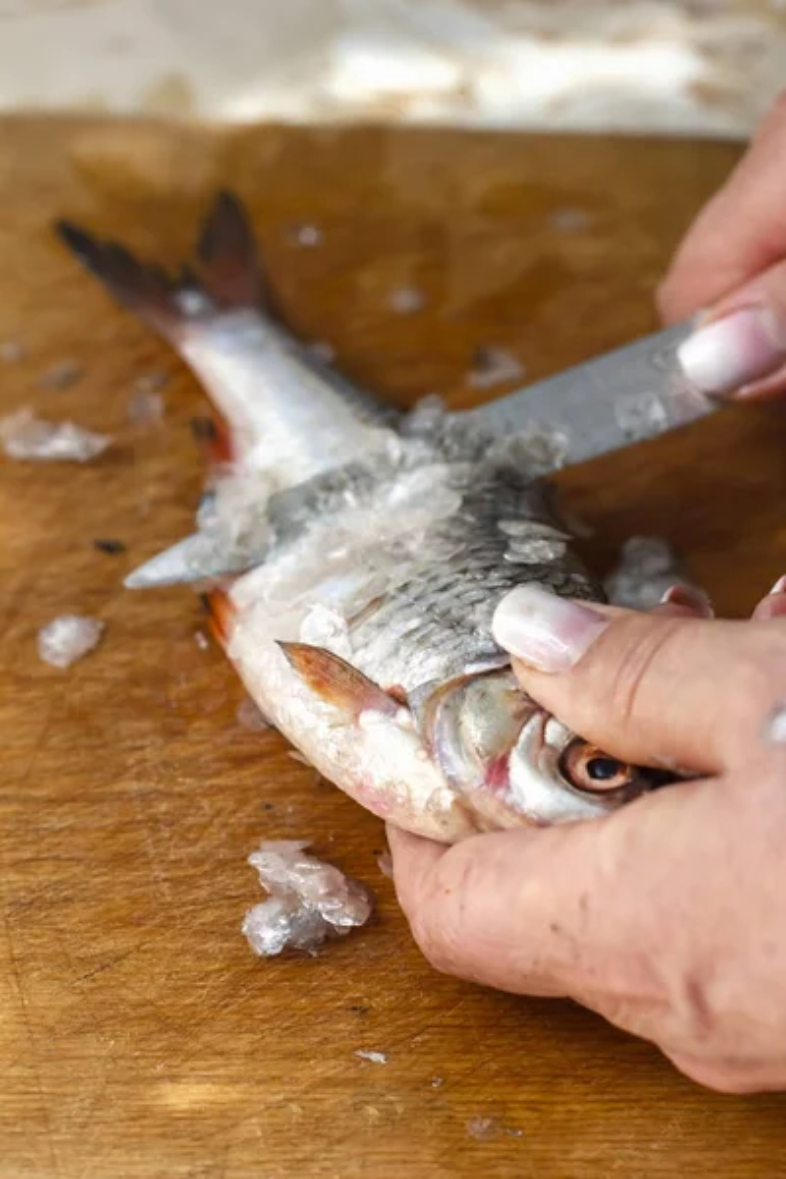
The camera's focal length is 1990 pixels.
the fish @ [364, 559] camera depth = 402 mm
